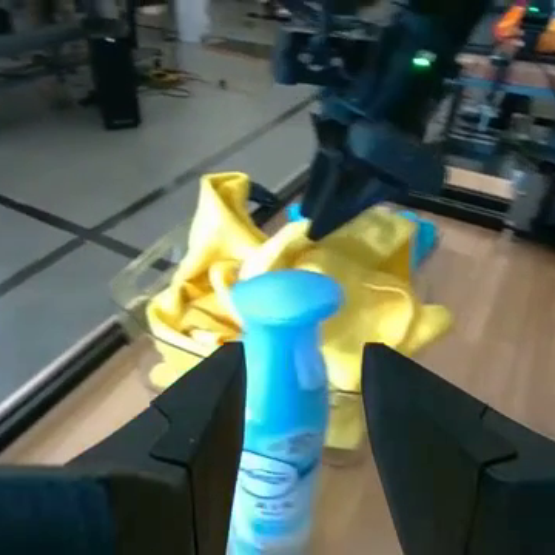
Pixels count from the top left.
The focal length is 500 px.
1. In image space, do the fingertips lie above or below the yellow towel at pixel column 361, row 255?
below
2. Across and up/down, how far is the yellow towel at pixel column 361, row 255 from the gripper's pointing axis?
right: 61 mm, down: 52 mm
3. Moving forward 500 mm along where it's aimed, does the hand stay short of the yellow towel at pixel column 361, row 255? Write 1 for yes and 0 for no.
0
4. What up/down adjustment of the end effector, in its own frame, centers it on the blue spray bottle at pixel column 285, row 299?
down: 24 mm
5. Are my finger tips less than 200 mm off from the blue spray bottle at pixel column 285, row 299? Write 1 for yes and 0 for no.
1
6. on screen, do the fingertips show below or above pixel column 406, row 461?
above
